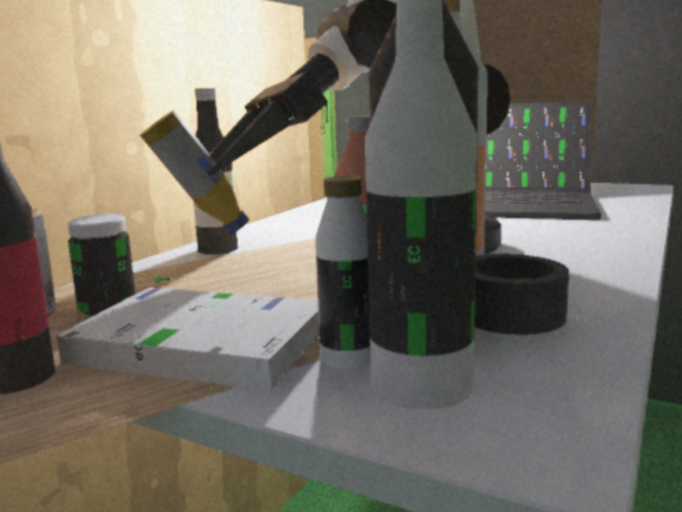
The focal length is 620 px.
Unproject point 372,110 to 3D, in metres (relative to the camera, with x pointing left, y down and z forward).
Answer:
(-0.025, -0.117, 0.492)

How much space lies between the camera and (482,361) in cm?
50.6

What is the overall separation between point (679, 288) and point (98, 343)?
215.9 centimetres

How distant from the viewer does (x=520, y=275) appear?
629mm

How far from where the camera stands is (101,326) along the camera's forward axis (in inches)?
21.13

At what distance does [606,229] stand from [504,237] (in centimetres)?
16.4

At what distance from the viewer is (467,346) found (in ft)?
1.433

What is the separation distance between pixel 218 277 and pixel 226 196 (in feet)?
0.387

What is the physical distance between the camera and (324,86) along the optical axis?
0.756 meters

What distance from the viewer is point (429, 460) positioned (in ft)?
1.233

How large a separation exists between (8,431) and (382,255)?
0.282m

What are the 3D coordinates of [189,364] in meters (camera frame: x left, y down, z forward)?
(0.119, 0.085, 0.484)

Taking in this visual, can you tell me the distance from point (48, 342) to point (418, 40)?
370 millimetres

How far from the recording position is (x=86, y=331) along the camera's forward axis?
528 mm

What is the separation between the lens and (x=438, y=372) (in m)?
0.427

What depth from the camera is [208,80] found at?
1.325m

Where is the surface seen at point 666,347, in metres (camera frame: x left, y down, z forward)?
(-1.163, 0.327, 2.240)
